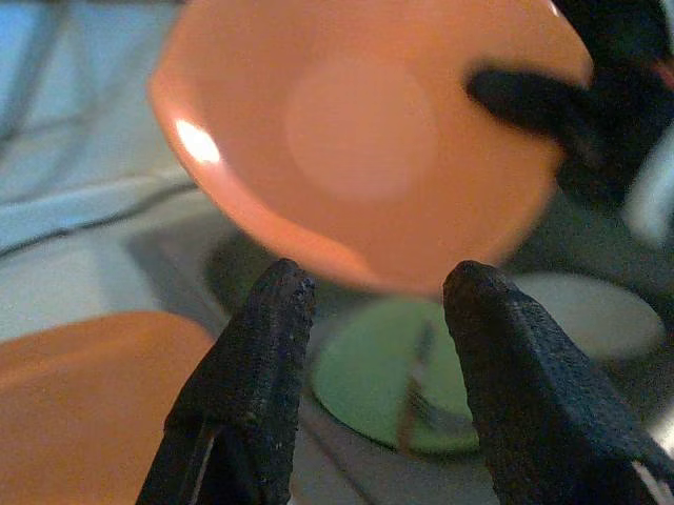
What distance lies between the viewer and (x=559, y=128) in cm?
19.0

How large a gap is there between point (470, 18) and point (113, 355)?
277 millimetres

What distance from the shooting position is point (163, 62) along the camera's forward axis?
191mm

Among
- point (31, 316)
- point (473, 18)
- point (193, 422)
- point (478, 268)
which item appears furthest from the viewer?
point (31, 316)

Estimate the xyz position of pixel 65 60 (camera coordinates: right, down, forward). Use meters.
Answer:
(-0.238, -0.171, 0.361)

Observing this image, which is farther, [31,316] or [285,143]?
[31,316]

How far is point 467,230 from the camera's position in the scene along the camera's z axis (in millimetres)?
207

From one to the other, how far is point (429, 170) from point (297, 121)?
0.246ft

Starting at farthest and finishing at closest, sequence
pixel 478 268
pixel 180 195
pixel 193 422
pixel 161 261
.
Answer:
pixel 180 195, pixel 161 261, pixel 478 268, pixel 193 422

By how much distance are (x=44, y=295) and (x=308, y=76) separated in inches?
10.21

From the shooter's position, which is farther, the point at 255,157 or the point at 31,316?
the point at 31,316

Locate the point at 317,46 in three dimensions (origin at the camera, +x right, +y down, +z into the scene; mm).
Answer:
(-13, -116, 230)

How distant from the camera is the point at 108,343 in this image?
25.7 cm

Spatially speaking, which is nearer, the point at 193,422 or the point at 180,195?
the point at 193,422

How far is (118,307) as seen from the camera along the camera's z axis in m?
0.30

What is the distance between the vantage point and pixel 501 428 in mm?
68

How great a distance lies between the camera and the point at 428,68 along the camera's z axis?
0.24 metres

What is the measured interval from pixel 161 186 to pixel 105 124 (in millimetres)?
80

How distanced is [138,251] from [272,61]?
0.23 meters

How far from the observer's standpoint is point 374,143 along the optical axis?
229 millimetres

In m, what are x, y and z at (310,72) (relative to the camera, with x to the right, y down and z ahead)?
(-0.017, -0.102, 0.231)

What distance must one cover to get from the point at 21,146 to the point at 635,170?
451mm

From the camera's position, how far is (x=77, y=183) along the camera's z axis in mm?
413
